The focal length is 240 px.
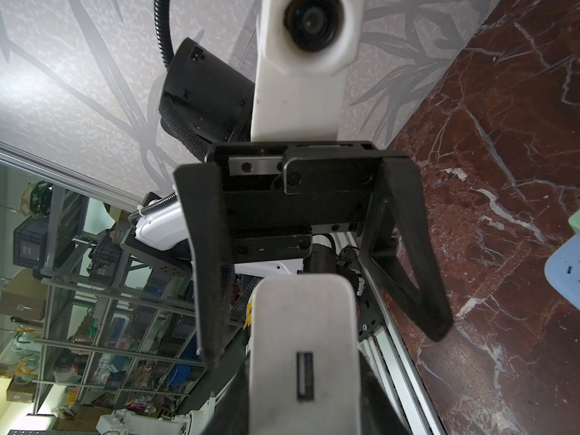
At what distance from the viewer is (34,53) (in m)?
0.519

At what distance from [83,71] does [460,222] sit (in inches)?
30.88

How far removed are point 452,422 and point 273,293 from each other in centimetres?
37.6

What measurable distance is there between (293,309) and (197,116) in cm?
15.9

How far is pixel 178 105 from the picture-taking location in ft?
0.578

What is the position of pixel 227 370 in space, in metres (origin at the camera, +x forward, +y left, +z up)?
(2.499, 0.624, -1.451)

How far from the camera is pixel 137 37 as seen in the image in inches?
20.38

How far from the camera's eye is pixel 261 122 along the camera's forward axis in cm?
13.3

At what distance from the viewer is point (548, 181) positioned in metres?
0.298

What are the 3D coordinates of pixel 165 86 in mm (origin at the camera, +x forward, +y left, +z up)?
(170, 84, 83)

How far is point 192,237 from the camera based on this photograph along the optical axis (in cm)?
9.7

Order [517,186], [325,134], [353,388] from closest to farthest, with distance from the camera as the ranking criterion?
[353,388] → [325,134] → [517,186]

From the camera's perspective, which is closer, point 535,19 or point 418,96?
point 535,19

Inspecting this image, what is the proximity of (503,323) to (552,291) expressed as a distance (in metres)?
0.061

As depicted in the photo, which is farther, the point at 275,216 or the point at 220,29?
the point at 220,29

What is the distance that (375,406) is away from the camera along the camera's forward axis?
6.5cm

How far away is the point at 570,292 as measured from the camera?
226 millimetres

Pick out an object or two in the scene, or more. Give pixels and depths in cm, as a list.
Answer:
- white USB charger plug (301, 319): 7.2 cm
- USB port (305, 376): 7.0 cm
